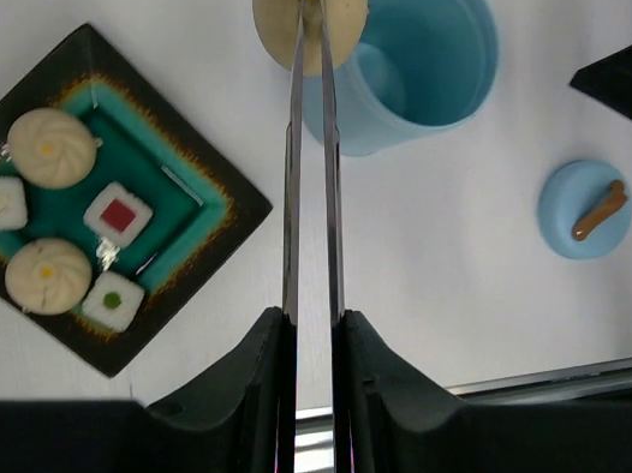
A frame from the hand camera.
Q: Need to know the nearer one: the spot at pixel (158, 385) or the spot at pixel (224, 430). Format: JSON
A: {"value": "spot at pixel (224, 430)"}
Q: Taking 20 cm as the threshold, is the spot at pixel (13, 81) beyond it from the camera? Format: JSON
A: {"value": true}
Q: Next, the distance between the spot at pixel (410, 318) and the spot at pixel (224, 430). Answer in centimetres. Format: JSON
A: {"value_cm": 44.3}
